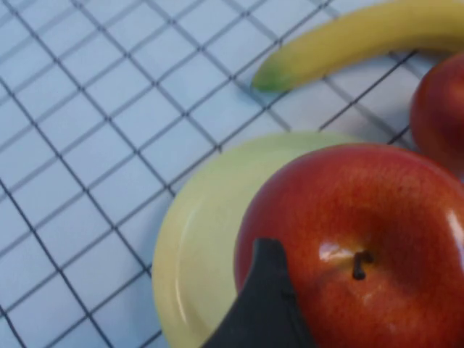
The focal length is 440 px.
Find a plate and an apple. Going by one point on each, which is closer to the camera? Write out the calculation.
Plate: at (203, 225), depth ≈ 30.0 cm
Apple: at (362, 239), depth ≈ 12.0 cm
Comparison: 12.0 < 30.0
Answer: apple
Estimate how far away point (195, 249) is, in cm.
29.6
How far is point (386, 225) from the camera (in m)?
0.118
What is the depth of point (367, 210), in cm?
12.0
